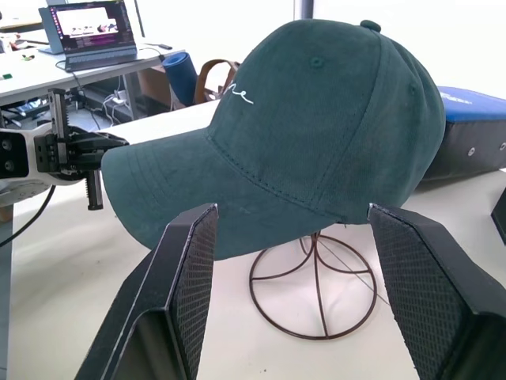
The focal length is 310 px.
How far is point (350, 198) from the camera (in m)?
0.19
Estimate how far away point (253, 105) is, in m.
0.21
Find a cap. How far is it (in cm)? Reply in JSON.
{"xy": [326, 128], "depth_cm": 18.8}
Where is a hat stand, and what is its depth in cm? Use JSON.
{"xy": [317, 260], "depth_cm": 41.5}
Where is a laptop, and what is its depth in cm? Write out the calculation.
Position in the image: (93, 31)
Edge pixels: (60, 39), (130, 26)
Apparent size = sqrt((130 - 60)^2 + (39 - 26)^2) = 71 px
True size ≈ 24.9 cm
Depth = focal length * true size / apparent size = 310 * 24.9 / 71 = 108.7 cm
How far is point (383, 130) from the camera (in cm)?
18.3
